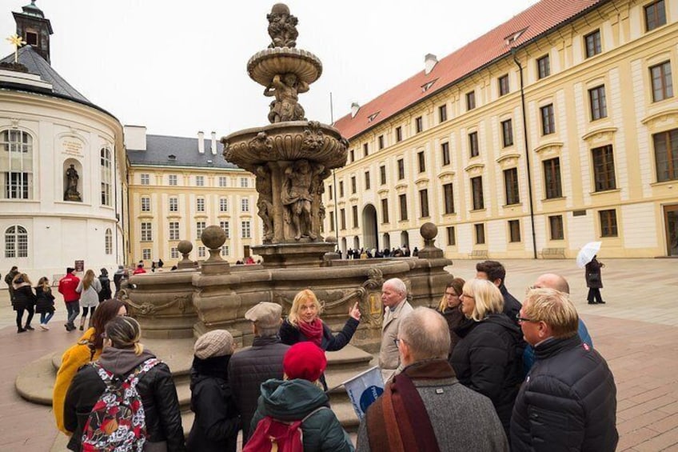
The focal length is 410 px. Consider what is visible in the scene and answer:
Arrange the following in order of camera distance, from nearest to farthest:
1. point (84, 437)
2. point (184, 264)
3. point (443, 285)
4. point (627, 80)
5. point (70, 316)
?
point (84, 437) → point (443, 285) → point (70, 316) → point (184, 264) → point (627, 80)

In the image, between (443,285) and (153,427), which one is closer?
(153,427)

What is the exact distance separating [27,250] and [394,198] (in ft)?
97.3

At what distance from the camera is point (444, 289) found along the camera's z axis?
7.09 meters

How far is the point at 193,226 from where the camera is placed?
58.3 meters

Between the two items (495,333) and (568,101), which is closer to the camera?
(495,333)

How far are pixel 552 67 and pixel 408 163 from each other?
15230 mm

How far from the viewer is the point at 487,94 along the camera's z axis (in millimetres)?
30562

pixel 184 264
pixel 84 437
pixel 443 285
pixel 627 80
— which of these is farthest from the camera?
pixel 627 80

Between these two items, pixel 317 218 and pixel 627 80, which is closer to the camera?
pixel 317 218

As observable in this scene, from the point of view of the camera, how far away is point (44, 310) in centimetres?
962

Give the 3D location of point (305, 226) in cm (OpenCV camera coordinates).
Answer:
(-61, 0, 766)

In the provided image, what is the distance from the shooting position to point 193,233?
191 feet

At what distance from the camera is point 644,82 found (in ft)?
70.0

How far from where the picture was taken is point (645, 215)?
21.1 meters

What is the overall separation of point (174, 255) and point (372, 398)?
58.7 meters

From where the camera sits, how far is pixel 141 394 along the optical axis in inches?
87.6

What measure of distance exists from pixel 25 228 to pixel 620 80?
34.9 meters

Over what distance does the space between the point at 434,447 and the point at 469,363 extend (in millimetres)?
994

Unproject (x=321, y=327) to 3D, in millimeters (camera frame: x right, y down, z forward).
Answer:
(-140, 788, 3217)

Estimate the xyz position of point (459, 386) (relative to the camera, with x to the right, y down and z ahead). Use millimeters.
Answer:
(456, 607, 1573)

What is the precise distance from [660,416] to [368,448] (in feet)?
11.9

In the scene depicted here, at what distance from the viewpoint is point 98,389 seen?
2.19 metres
